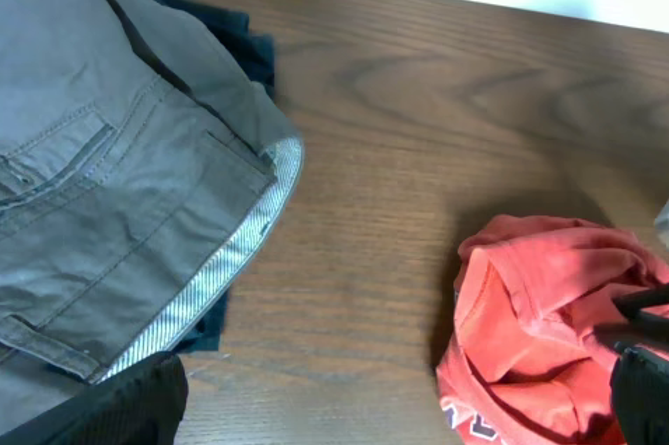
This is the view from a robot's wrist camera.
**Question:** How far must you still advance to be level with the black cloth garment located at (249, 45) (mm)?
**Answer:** roughly 300 millimeters

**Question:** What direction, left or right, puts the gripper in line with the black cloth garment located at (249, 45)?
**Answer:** left

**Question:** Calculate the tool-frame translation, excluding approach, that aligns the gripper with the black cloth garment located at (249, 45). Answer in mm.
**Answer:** left by 117 millimeters, up by 34 millimeters

